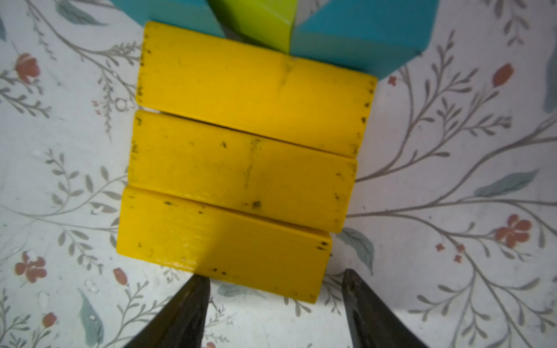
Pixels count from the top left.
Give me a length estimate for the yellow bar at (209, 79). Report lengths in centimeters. 8.9 cm
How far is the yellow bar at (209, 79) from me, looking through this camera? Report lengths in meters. 0.075 m
